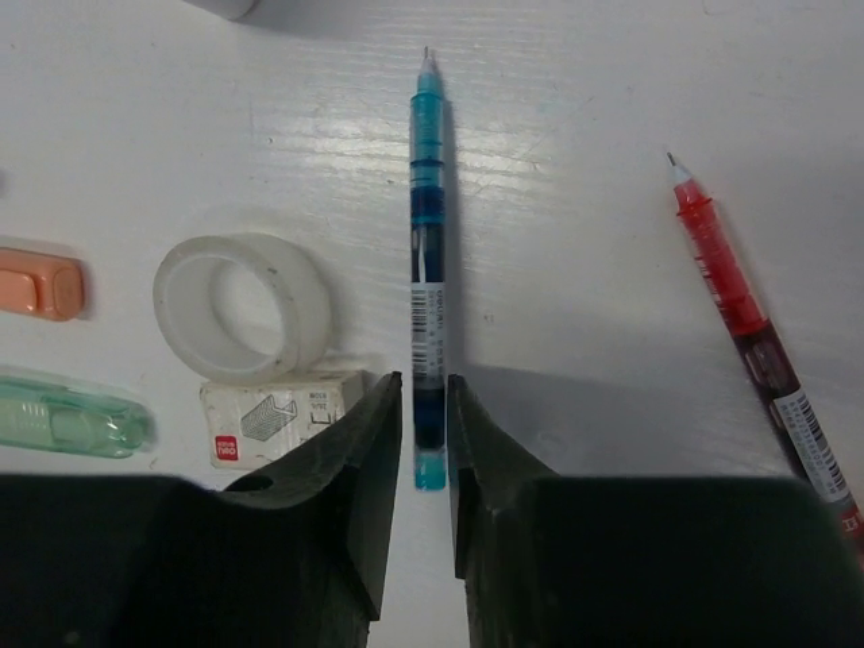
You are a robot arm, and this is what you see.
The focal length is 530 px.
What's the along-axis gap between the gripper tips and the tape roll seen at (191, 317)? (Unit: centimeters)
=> 3.0 centimeters
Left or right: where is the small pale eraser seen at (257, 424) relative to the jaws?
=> Left
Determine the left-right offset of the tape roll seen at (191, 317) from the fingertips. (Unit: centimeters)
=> Left by 7.7 centimeters
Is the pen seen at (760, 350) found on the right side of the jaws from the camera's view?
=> Yes
